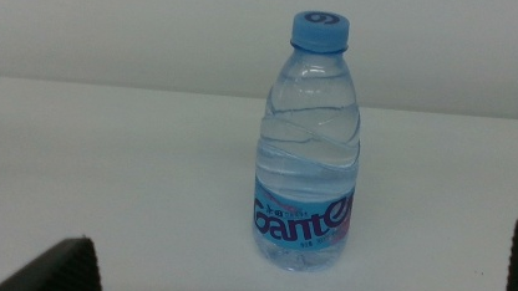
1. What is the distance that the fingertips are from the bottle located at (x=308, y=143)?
8.4 inches
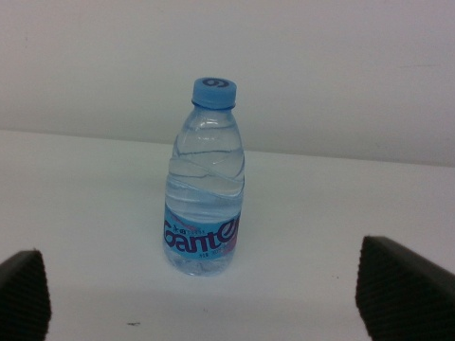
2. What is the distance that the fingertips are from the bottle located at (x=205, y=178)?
8.4 inches
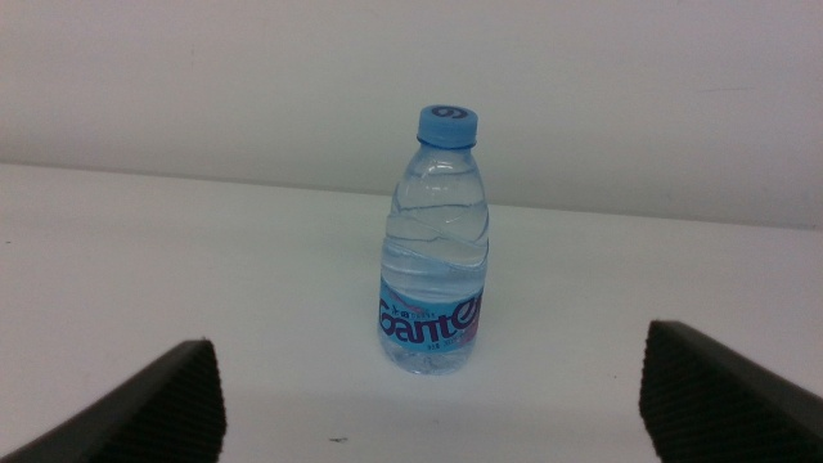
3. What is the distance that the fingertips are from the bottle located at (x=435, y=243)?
8.4 inches
